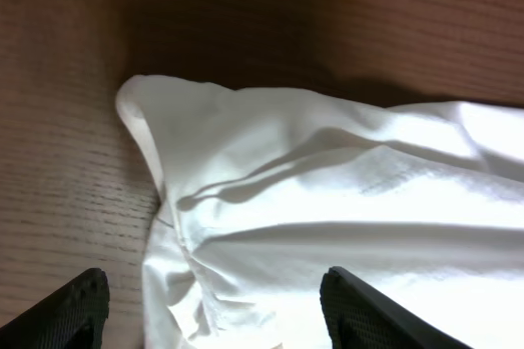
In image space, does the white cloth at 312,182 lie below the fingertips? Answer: no
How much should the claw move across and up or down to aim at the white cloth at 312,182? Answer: 41mm right, 8mm up
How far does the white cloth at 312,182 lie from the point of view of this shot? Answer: approx. 136mm
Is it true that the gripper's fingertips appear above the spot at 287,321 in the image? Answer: yes
